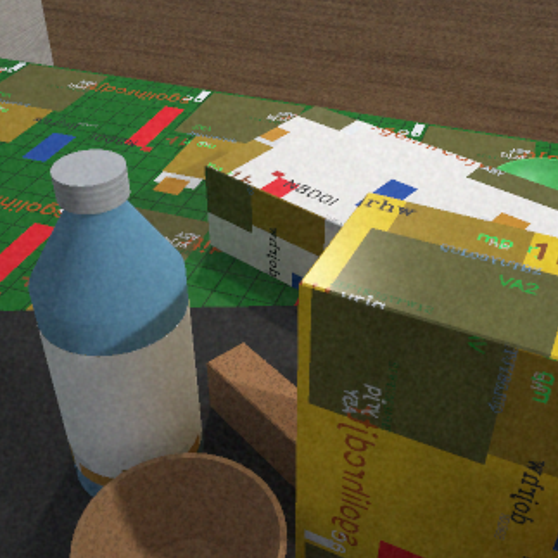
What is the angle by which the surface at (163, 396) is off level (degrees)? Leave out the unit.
90
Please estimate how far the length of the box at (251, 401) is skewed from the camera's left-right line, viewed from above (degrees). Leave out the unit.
50
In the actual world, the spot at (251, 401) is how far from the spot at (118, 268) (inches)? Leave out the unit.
4.8
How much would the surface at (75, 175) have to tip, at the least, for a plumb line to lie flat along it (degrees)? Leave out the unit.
90
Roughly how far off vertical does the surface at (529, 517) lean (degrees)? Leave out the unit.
0
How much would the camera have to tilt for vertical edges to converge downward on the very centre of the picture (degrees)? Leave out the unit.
52
